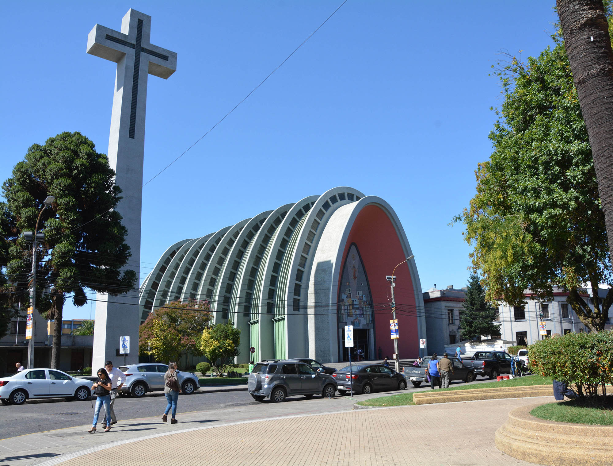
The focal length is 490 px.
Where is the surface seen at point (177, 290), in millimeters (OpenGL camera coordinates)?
(-17130, -7681, -64562)

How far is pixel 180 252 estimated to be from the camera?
7050cm

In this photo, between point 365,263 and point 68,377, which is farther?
point 365,263

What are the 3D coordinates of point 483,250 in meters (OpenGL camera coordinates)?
(7.84, -0.76, -21.61)

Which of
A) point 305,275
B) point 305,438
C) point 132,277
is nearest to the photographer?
point 305,438

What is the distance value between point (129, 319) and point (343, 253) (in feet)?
75.9

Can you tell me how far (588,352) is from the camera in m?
7.30

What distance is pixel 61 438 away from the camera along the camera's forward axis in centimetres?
1101

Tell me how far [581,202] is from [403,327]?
141 ft

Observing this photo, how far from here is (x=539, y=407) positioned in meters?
8.30

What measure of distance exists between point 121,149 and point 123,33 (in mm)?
9840

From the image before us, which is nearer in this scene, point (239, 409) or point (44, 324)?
point (239, 409)

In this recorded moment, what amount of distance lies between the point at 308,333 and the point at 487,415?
36.9 metres

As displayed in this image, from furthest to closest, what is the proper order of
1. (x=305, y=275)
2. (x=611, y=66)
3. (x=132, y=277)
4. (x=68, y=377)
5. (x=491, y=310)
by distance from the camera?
(x=491, y=310) → (x=305, y=275) → (x=132, y=277) → (x=68, y=377) → (x=611, y=66)

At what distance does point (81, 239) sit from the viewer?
30.5m

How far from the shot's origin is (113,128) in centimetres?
3816

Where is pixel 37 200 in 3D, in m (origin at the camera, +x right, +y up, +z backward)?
(-16.74, 2.02, -30.31)

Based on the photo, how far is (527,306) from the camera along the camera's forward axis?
59000 millimetres

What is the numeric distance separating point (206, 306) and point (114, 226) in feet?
60.0

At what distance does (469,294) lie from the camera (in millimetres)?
60625

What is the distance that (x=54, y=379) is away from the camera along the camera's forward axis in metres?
20.7

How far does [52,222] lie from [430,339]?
47.8m

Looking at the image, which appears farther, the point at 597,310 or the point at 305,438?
the point at 597,310
